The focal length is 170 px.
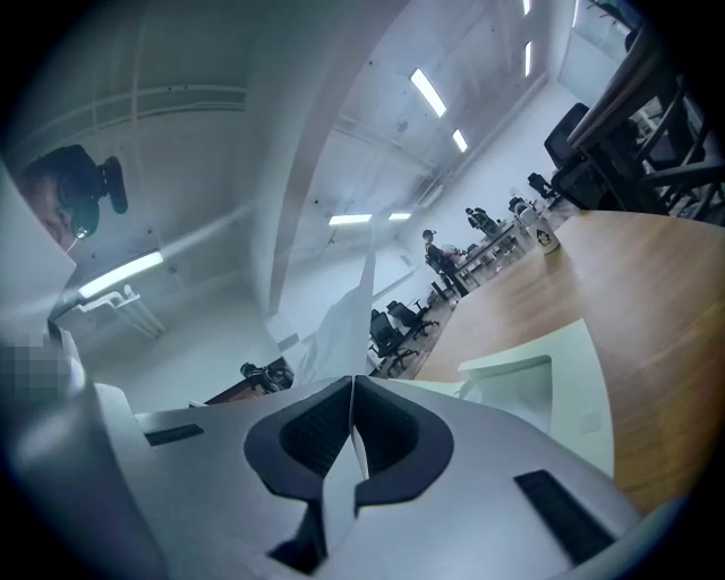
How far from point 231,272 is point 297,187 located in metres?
2.606

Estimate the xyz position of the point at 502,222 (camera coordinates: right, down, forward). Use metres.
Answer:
(4.304, -2.084, 4.058)

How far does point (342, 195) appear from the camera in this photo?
3.481m

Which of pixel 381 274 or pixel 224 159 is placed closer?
pixel 224 159

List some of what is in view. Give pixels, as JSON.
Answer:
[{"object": "sheet", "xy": [339, 317]}]

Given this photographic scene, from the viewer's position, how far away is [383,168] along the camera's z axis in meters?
3.480

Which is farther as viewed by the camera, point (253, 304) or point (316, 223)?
point (316, 223)

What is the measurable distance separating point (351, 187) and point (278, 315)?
3.100 meters

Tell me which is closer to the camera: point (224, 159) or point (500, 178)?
point (224, 159)

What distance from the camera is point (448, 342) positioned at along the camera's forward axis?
60.1cm

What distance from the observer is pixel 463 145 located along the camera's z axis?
327.2cm

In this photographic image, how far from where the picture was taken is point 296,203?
1387 millimetres

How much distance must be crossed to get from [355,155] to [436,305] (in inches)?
178.65

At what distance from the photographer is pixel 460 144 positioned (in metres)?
3.177

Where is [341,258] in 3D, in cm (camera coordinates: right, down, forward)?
(-48.0, -91.4, 465.8)

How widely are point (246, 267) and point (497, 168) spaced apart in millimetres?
7036

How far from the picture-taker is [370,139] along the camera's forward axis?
8.652 ft

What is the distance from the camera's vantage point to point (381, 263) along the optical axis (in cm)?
526.1
